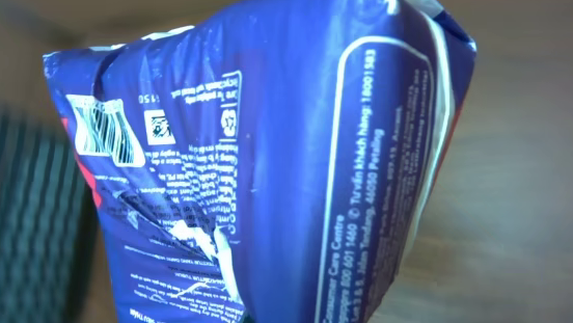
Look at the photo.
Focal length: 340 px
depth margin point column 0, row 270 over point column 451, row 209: 11.5 cm
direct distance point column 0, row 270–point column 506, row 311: 62.7 cm
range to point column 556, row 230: 31.0 cm
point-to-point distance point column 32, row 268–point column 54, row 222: 7.2 cm
